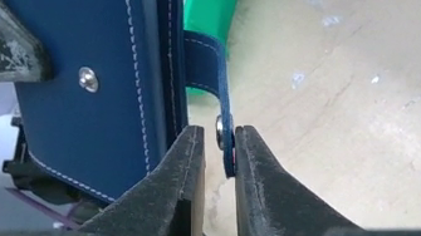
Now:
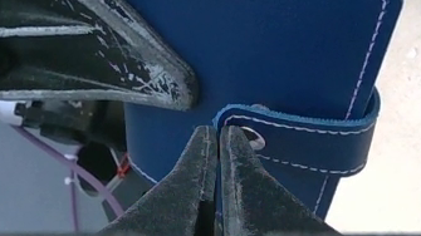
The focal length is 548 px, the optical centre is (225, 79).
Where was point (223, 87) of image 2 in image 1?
moved
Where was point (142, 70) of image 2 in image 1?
moved
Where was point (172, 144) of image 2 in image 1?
moved
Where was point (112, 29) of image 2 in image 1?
moved
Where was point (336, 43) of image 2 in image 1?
moved
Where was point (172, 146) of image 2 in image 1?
moved
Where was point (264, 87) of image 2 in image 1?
moved
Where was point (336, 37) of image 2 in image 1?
moved
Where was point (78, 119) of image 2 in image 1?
hidden
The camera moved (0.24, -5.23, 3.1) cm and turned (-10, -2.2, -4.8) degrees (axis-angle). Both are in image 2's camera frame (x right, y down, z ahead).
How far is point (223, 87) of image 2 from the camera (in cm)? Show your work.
Same point in image 1: it moved, so can't triangulate
Depth ≈ 15.0 cm
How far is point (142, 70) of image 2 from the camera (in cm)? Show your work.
Same point in image 1: it moved, so can't triangulate
Depth ≈ 15.6 cm
